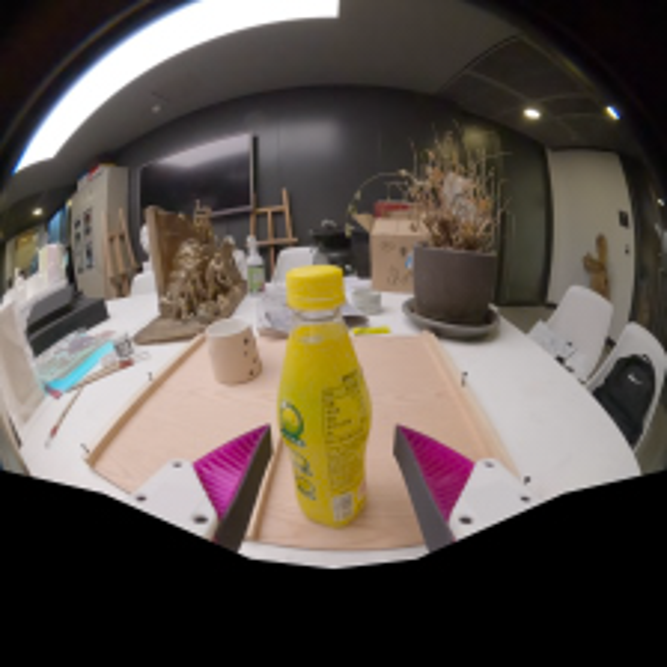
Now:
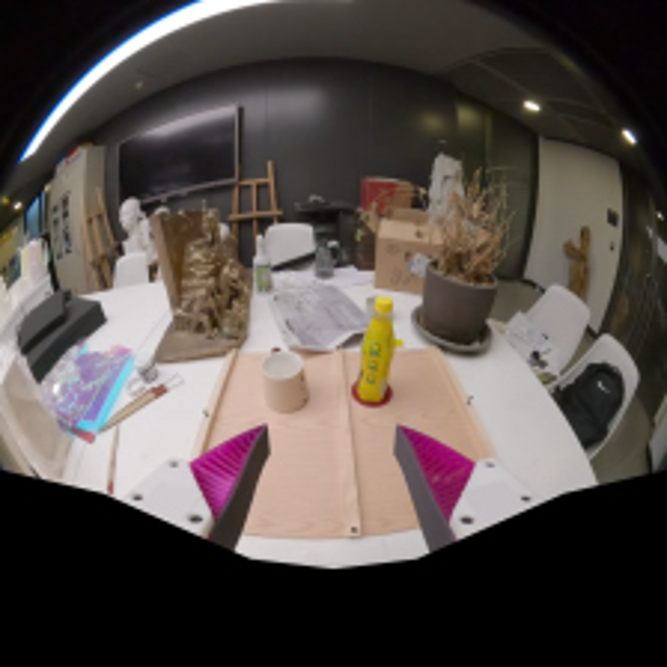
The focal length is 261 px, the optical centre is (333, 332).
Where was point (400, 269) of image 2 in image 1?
[397, 267]
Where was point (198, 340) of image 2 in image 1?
[174, 325]
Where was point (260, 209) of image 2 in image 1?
[277, 237]
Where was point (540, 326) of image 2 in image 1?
[563, 333]
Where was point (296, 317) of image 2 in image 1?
[278, 310]
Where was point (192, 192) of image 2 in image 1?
[210, 219]
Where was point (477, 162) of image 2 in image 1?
[490, 182]
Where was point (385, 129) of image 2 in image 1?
[395, 154]
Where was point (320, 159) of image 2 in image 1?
[333, 186]
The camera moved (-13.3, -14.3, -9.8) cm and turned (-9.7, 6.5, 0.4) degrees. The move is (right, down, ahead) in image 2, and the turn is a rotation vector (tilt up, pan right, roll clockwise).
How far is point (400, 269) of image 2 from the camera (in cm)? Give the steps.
In image 1: (397, 267)
Lens distortion: small
Without the rotation = (397, 267) rotated by (9.7, -6.5, -0.4) degrees = (368, 219)
Parallax in y = 219 - 269 = -50 px
Pixels from centre = 219 - 332 = -113 px
Depth = (focal length * move down - pixels from centre * move ahead) / parallax = (261 * (-14.3) - (-113) * (-9.8)) / (-50) = (-3732.3 - 1107.4) / (-50) = -4839.7 / (-50) = 96.8 cm
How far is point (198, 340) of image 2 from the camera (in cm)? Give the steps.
In image 1: (174, 325)
Lens distortion: too large to triangulate
Depth: about 65.9 cm
